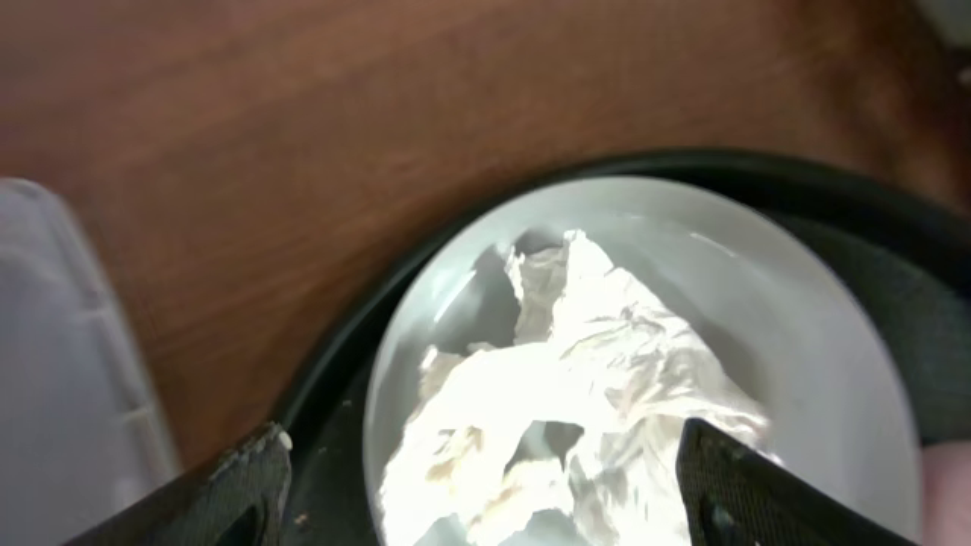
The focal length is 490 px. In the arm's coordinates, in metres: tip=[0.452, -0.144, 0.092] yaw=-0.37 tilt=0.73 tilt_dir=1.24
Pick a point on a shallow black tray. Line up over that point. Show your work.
Shallow black tray: at (895, 244)
Going straight down, the gripper lands at: (490, 432)
Gap right in the picture ≈ 0.169 m
Gap up in the picture ≈ 0.076 m
Picture right, in the arm's axes = (cos(yaw), sin(yaw)) = (cos(-0.37), sin(-0.37)) = (0.932, -0.362)
Picture up, in the arm's axes = (-sin(yaw), cos(yaw)) = (0.362, 0.932)
Move = gap right * picture right + gap up * picture up = 0.169 * (0.932, -0.362) + 0.076 * (0.362, 0.932) = (0.185, 0.010) m
Target = tip + move = (0.452, -0.144) + (0.185, 0.010) = (0.637, -0.134) m
Length of the move = sqrt(0.185^2 + 0.010^2) = 0.185 m
Already lined up (within 0.02 m)? 0.185 >= 0.02, so no
